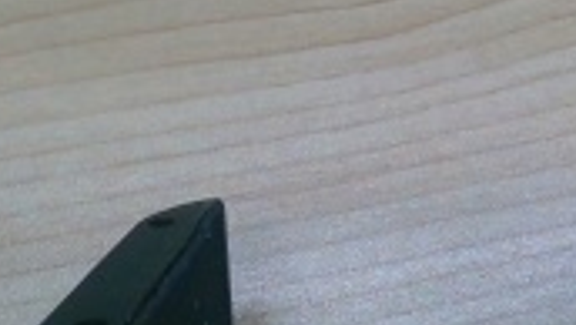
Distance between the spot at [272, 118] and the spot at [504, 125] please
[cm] 4.1 centimeters
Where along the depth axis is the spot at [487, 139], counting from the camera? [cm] 12.5 centimeters
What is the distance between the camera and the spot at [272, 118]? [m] 0.132 meters
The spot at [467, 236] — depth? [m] 0.116 meters
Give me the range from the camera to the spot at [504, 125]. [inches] 5.0 inches
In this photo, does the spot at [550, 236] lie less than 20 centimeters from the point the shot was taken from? yes
